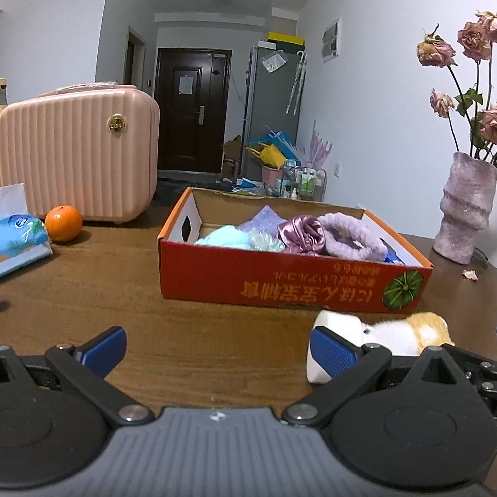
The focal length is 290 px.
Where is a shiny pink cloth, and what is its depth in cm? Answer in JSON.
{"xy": [302, 232], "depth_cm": 35.6}
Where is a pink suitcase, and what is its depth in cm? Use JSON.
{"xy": [78, 155], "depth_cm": 41.6}
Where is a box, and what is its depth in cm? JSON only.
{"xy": [279, 282], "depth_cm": 29.8}
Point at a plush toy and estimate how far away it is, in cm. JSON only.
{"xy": [395, 336], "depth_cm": 20.3}
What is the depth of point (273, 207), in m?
0.491
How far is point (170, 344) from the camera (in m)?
0.253
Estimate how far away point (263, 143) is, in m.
2.657
